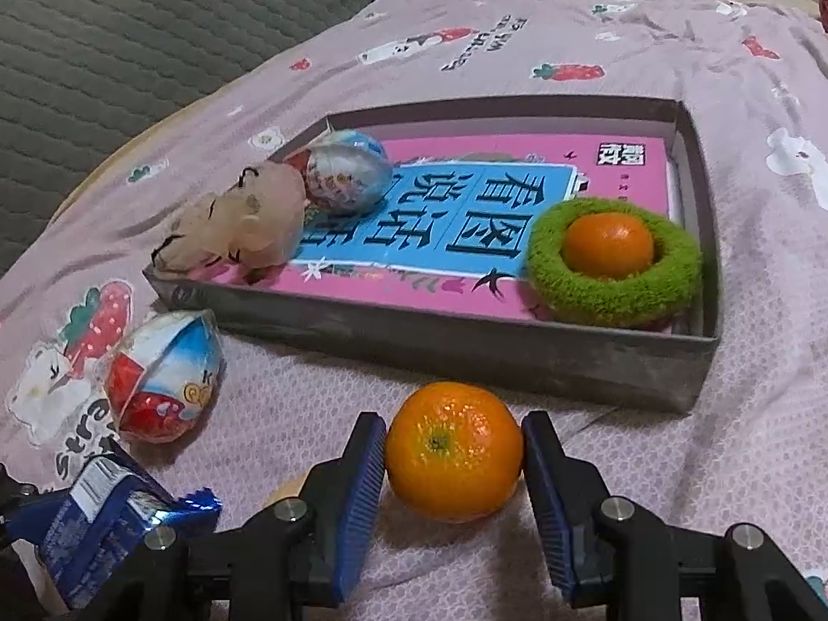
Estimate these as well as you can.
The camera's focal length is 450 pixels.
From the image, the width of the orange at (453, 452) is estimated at 3.6 centimeters.
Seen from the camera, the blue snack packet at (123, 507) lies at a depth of 9.3 centimeters.
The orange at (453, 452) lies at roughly 10.6 centimeters from the camera.
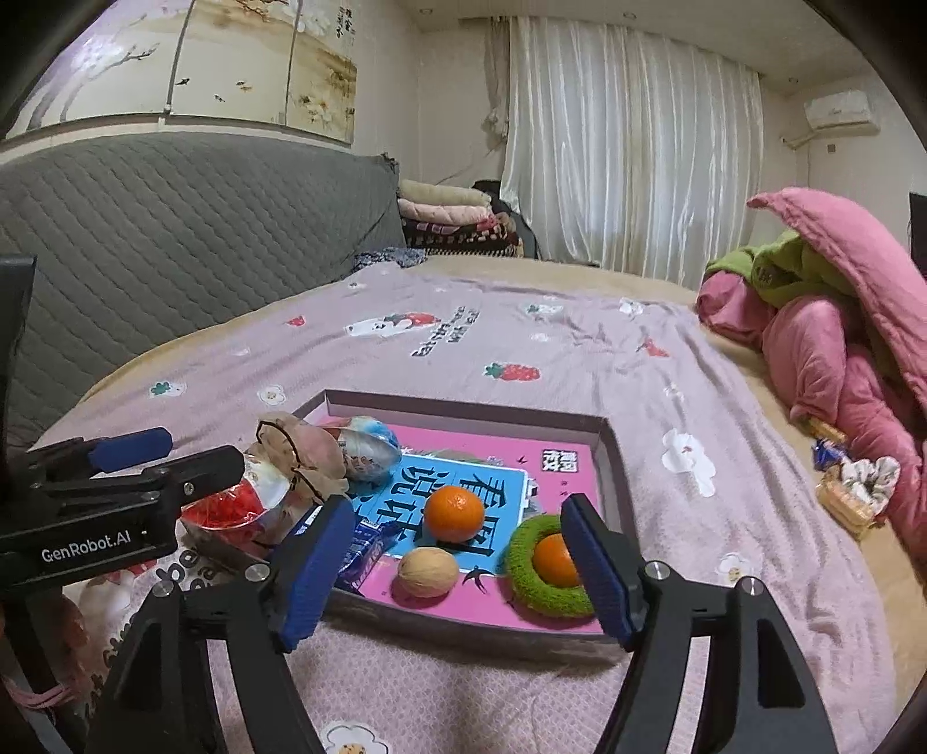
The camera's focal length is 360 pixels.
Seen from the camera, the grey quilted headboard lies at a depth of 61.1 centimeters.
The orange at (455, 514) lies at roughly 21.3 centimeters from the camera.
